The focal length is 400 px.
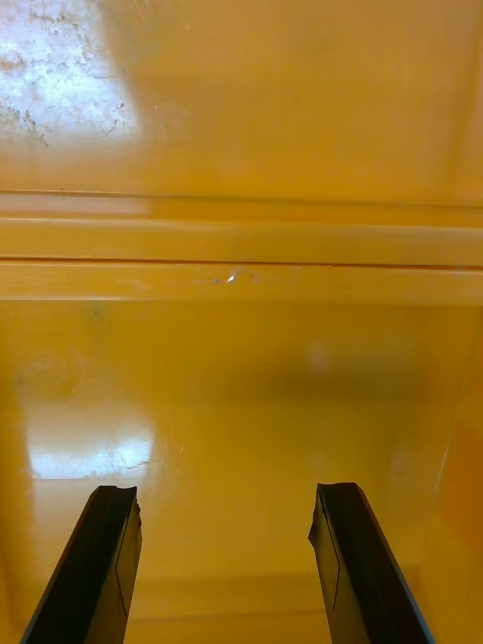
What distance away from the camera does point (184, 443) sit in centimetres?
24.6

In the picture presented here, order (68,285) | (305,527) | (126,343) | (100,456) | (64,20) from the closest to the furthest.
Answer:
(68,285), (64,20), (126,343), (100,456), (305,527)

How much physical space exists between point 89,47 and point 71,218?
0.094m

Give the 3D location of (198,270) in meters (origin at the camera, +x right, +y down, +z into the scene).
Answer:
(-0.012, -0.016, 0.148)

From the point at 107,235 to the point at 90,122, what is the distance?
0.080 metres

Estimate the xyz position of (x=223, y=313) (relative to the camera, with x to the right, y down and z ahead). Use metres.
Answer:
(-0.004, 0.001, 0.220)

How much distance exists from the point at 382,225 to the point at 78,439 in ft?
0.679

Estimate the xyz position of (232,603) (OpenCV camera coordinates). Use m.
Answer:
(0.001, 0.219, 0.295)

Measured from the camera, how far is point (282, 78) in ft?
0.611

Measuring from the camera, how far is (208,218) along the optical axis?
0.147m

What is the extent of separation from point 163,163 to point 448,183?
0.489ft

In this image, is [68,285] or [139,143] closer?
[68,285]

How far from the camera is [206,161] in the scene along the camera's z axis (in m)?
0.196

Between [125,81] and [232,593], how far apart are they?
33.9 cm

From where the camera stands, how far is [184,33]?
17.7cm

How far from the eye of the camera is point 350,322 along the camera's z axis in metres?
0.228

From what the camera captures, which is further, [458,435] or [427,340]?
[458,435]

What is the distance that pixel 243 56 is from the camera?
0.182 metres

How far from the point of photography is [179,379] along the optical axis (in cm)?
23.2

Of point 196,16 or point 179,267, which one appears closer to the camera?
point 179,267

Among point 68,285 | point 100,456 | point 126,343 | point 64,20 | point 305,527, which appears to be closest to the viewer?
point 68,285

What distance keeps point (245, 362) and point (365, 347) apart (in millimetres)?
72

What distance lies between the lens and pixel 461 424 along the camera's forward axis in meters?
0.254
